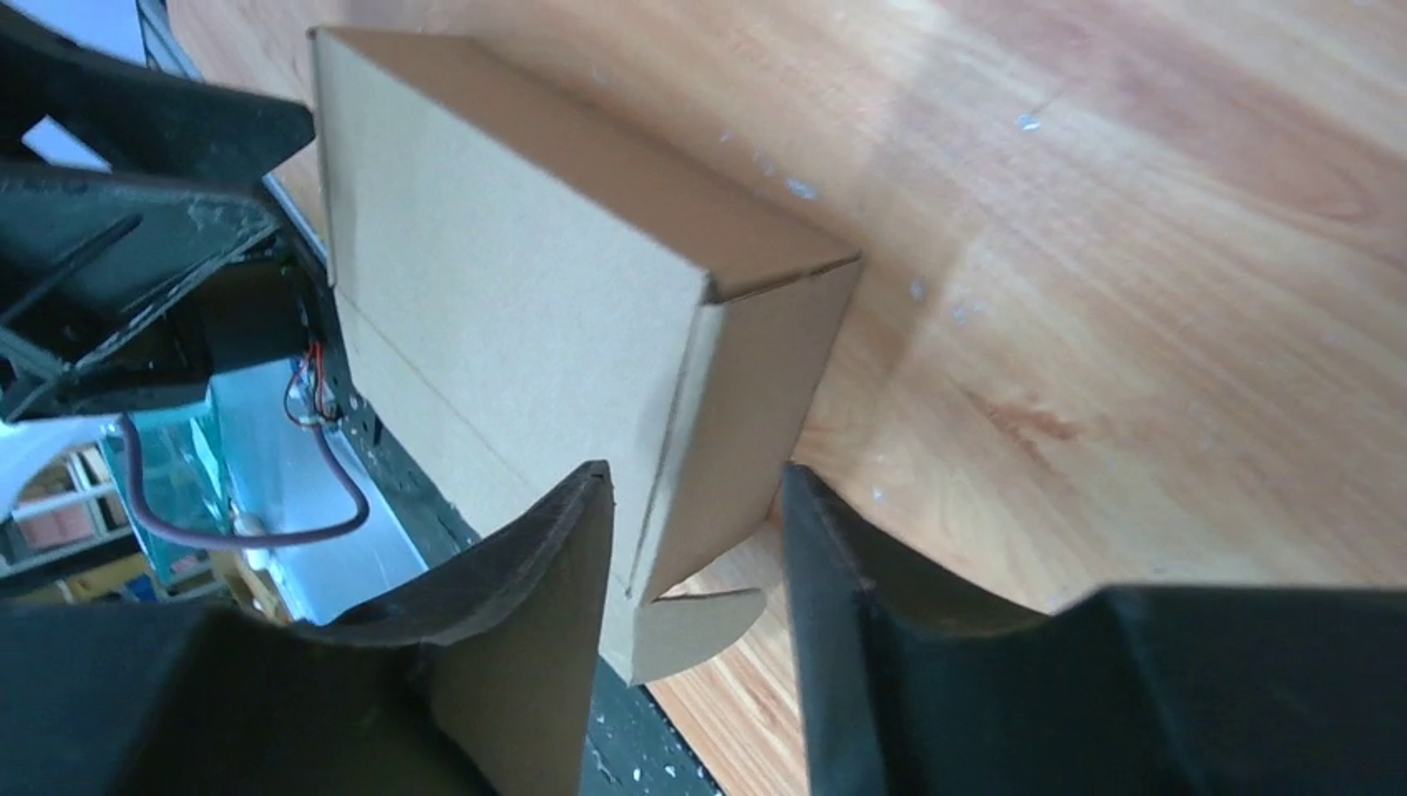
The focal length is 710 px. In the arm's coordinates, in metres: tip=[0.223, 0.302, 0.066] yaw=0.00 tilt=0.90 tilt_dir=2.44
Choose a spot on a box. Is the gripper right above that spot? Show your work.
Box: pixel (593, 305)
Spot straight below the gripper: (724, 454)
Gap right in the image ≈ -0.027 m
Gap up in the image ≈ 0.032 m
Image right, in the arm's axes = (cos(yaw), sin(yaw)) = (cos(0.00), sin(0.00)) = (1.000, 0.000)
Image up, in the arm's axes = (-sin(yaw), cos(yaw)) = (0.000, 1.000)
Move = gap right × image right + gap up × image up = -0.027 × (1.000, 0.000) + 0.032 × (0.000, 1.000) = (-0.027, 0.032) m
Goal = tip + move = (0.223, 0.302) + (-0.027, 0.032) = (0.196, 0.334) m
Distance to move = √((-0.027)² + 0.032²) = 0.042 m
Lined up (within 0.02 m)? 0.042 ≥ 0.02, so no
